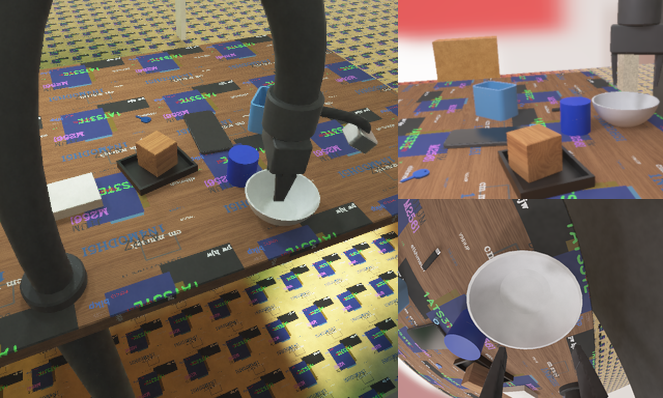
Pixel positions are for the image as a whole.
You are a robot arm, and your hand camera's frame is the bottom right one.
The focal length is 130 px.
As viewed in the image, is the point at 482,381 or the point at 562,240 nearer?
the point at 562,240

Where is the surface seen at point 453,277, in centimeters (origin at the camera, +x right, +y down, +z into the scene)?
(-10.9, -3.0, 16.3)

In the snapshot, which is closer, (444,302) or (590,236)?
(444,302)

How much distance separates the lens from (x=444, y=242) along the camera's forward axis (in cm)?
13.7

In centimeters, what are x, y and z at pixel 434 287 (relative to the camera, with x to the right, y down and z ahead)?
(-15.6, -1.8, 17.0)

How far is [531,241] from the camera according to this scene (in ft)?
0.463

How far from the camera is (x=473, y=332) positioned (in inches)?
6.20

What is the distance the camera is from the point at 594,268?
744mm

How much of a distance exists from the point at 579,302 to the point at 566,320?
3.6cm

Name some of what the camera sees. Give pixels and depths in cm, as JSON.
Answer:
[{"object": "cylinder", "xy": [464, 338], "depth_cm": 14.1}, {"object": "box", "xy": [519, 392], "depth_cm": 32.0}, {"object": "plug", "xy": [431, 258], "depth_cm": 14.0}, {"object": "nut", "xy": [436, 320], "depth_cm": 19.7}, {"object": "block", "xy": [475, 377], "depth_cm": 23.5}, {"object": "bowl", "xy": [524, 299], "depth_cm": 17.6}]

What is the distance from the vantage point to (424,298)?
18.1 centimetres

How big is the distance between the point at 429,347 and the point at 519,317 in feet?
0.873

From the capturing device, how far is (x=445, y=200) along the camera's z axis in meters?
0.107

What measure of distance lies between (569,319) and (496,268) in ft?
0.339

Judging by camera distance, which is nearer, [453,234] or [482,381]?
[453,234]

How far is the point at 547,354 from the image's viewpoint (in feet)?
0.801

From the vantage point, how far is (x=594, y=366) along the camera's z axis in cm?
28.3

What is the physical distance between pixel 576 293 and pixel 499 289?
0.096 metres
